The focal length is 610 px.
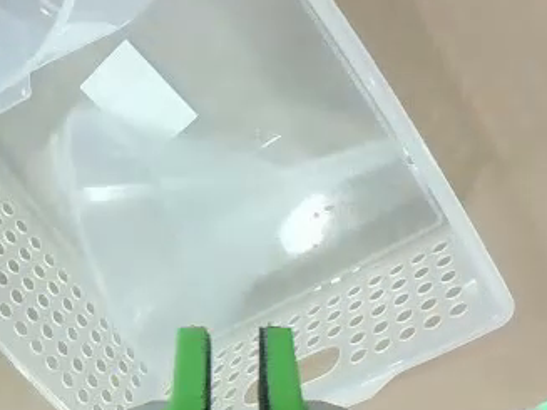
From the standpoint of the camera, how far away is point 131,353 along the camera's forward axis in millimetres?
331

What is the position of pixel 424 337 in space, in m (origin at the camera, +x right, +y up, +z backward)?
(0.063, -0.055, -0.242)

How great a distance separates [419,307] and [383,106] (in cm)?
10.0

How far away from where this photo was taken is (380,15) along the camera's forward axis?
10.21 inches

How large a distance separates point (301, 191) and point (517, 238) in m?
0.115

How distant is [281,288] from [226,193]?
6.1cm

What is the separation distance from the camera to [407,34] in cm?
26.2

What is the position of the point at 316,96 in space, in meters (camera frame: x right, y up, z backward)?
(0.021, 0.050, -0.278)

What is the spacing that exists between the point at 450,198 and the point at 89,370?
8.01 inches

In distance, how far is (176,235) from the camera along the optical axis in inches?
12.43

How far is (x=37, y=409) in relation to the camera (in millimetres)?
387

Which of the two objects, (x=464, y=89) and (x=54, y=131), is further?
(x=54, y=131)

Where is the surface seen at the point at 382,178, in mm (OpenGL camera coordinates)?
(53, 13, -291)

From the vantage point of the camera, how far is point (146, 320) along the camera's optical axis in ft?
1.116

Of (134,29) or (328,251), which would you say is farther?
(328,251)

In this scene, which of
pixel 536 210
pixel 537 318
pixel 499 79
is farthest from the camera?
pixel 537 318

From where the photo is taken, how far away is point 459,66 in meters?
0.264

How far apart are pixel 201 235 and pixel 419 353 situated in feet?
0.432

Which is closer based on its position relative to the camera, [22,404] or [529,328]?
[529,328]

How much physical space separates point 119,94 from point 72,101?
2.6 cm

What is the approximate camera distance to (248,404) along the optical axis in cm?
27.6

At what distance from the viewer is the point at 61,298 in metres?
0.305

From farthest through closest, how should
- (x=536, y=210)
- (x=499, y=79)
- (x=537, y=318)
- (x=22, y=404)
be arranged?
(x=22, y=404), (x=537, y=318), (x=536, y=210), (x=499, y=79)
